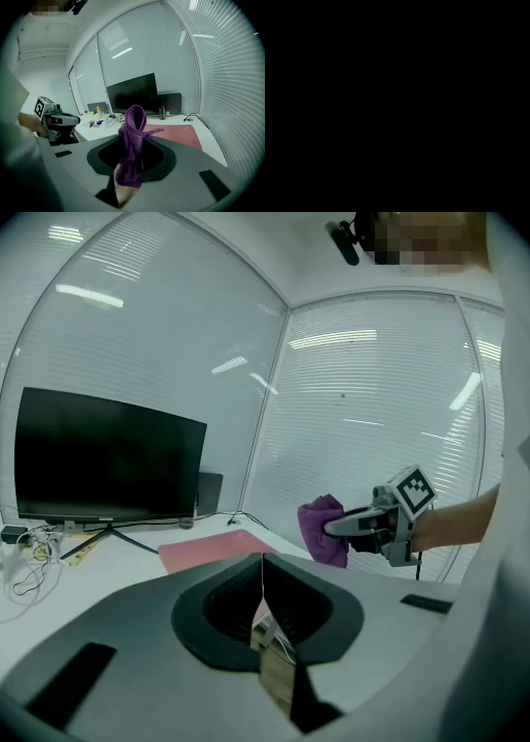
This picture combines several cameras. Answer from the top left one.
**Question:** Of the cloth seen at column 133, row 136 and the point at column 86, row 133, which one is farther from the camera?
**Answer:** the point at column 86, row 133

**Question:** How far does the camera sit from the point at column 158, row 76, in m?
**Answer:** 0.623 m

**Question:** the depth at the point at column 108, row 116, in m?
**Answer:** 0.892 m

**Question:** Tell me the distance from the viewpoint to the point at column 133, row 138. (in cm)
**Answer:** 7.8 cm

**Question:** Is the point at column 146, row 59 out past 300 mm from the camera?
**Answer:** yep

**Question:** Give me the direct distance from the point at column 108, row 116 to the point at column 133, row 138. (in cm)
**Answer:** 90.4 cm

